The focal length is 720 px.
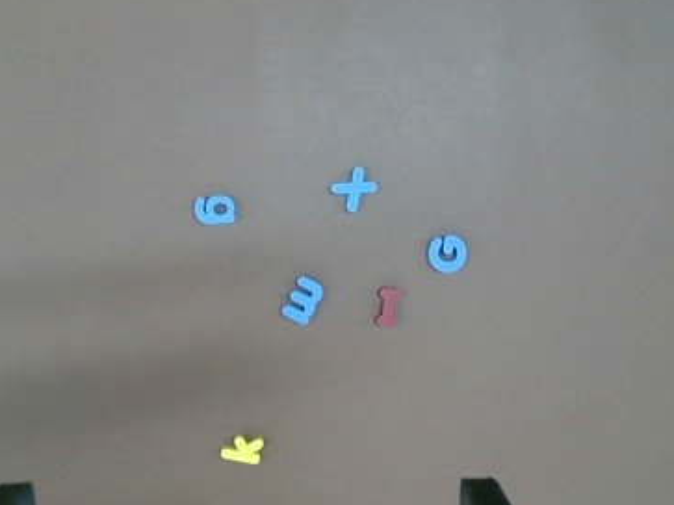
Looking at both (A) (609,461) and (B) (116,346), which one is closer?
(B) (116,346)

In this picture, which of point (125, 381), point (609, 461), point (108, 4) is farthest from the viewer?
point (609, 461)

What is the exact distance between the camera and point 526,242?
615 millimetres

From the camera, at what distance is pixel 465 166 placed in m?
0.604

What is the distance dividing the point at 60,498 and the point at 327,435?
23.6 cm

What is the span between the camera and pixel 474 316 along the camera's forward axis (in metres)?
0.619

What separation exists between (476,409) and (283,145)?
279 mm

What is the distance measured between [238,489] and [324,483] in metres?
0.074

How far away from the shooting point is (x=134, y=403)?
0.605 metres

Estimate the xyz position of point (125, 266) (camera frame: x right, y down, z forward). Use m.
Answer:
(-0.177, 0.011, 0.591)

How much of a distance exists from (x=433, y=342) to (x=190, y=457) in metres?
0.230

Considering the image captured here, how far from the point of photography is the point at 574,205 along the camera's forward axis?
61.5 centimetres

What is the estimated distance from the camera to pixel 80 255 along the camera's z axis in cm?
58.7

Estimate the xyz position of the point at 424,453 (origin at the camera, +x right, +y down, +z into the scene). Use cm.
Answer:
(7.4, 17.3, 62.9)

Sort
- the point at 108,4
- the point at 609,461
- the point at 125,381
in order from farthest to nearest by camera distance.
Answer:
the point at 609,461 → the point at 125,381 → the point at 108,4

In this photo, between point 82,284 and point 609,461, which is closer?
point 82,284

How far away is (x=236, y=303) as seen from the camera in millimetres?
602

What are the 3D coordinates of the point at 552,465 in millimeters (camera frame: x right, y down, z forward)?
(186, 184, 639)

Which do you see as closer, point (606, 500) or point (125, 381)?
point (125, 381)

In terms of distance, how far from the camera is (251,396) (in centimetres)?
61.2

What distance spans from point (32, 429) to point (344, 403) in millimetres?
266

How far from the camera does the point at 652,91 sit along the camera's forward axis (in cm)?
60.9

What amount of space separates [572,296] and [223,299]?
0.296 meters
